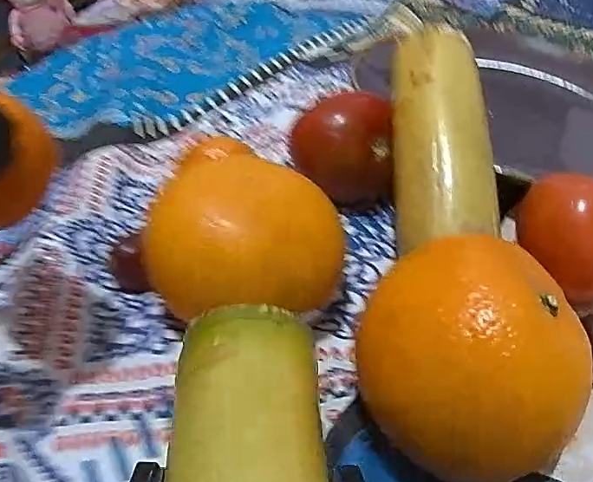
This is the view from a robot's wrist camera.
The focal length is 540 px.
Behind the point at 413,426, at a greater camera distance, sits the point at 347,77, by 19.4 centimeters.
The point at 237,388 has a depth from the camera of 11.0 centimeters.
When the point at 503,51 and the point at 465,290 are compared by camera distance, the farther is the point at 503,51.
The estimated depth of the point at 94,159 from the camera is 23.1 centimeters.
